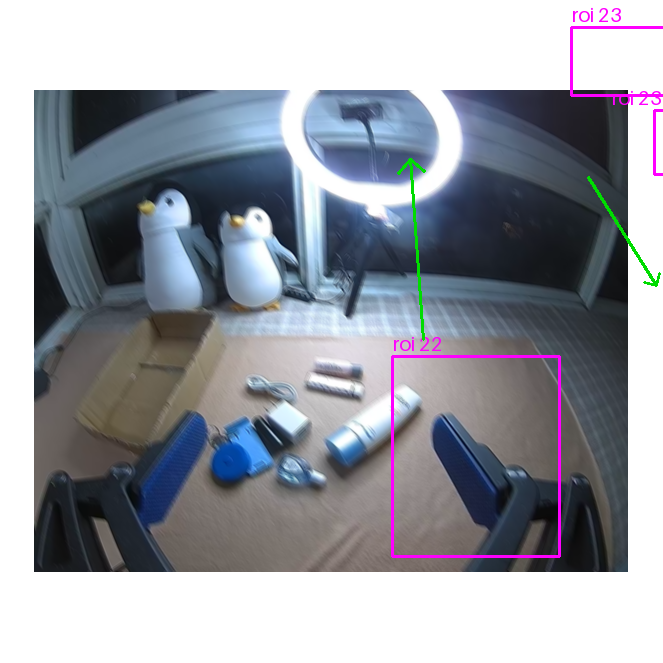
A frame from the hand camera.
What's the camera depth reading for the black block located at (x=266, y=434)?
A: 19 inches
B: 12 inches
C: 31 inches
B
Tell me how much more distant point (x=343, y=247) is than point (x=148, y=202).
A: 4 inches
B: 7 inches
B
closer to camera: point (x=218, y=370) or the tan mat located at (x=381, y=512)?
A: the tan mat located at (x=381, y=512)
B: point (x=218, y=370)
A
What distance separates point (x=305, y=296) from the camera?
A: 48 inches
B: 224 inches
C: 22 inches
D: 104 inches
C
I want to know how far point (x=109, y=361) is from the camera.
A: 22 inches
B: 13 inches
B
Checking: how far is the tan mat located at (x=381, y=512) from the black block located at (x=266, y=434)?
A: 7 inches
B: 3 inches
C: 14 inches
A
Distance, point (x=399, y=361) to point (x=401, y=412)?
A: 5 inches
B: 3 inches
A
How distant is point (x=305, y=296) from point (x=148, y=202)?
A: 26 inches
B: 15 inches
B
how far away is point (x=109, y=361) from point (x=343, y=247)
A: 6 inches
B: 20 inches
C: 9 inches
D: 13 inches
B
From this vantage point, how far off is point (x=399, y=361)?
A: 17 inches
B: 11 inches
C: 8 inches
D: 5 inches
A
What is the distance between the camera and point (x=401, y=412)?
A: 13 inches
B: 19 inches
A
